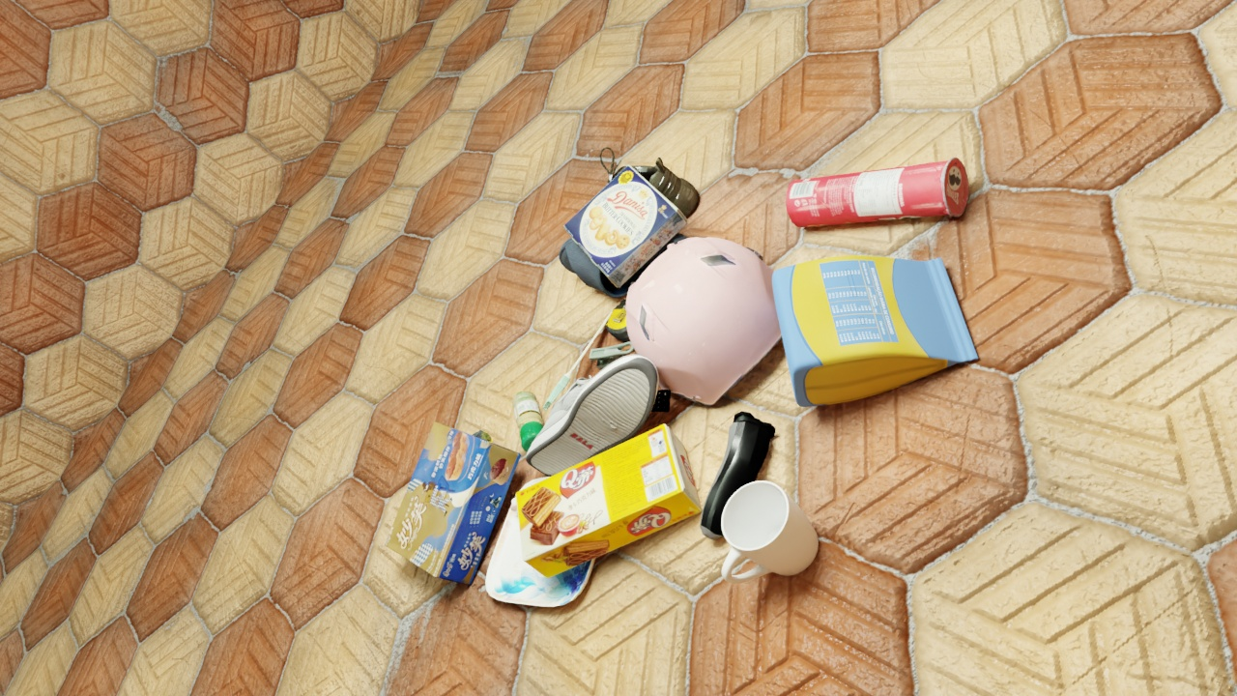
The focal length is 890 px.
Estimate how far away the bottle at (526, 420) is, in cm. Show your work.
Edges: (517, 393), (529, 448)
Actual size across the line of sight: about 8.7 cm
Size in the image = sqrt((529 - 517)^2 + (448 - 393)^2) = 56 px
Distance from the camera = focal length * actual size / size in the image = 890 * 8.7 / 56 = 138.3 cm
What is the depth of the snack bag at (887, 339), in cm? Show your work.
Edges: (782, 341), (958, 300)
Actual size across the line of sight: about 21.4 cm
Size in the image = sqrt((958 - 782)^2 + (341 - 300)^2) = 181 px
Distance from the camera = focal length * actual size / size in the image = 890 * 21.4 / 181 = 105.2 cm
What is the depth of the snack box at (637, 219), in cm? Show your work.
Edges: (666, 168), (583, 281)
Actual size across the line of sight: about 21.4 cm
Size in the image = sqrt((666 - 583)^2 + (281 - 168)^2) = 140 px
Distance from the camera = focal length * actual size / size in the image = 890 * 21.4 / 140 = 136.0 cm
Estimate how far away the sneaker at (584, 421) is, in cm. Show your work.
Edges: (526, 459), (658, 377)
Actual size across the line of sight: about 21.9 cm
Size in the image = sqrt((658 - 526)^2 + (459 - 377)^2) = 155 px
Distance from the camera = focal length * actual size / size in the image = 890 * 21.9 / 155 = 125.7 cm
